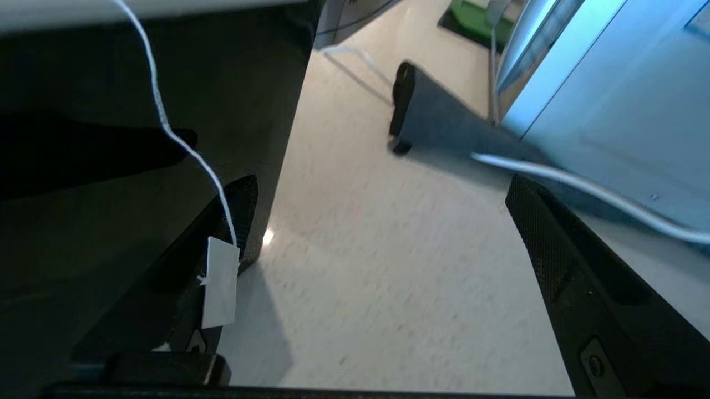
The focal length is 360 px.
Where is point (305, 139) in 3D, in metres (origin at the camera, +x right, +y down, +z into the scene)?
(-0.040, -0.050, 0.286)

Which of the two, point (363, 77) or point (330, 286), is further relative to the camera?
point (363, 77)

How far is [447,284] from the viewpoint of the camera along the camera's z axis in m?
0.25

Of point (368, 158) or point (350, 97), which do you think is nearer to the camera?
point (368, 158)

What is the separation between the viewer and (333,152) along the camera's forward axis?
11.12 inches

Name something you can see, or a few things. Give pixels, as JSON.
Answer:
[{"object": "small paper tag", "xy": [220, 281]}, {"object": "thin white string", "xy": [166, 125]}]

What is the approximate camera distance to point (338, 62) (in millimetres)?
392

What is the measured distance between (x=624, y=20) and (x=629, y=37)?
0.045ft

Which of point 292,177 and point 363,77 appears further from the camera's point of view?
point 363,77

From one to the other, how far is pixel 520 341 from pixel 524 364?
17 millimetres

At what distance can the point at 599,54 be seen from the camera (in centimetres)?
29.1

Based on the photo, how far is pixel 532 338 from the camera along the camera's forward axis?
22.8cm

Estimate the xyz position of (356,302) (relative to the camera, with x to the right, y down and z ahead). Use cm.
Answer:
(0.1, 6.2, 22.3)

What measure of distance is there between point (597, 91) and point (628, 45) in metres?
0.04

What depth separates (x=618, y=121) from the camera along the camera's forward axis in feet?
1.03

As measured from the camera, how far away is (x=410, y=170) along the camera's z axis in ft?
0.98

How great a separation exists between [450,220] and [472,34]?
0.56 meters

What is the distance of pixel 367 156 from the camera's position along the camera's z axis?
0.29 m
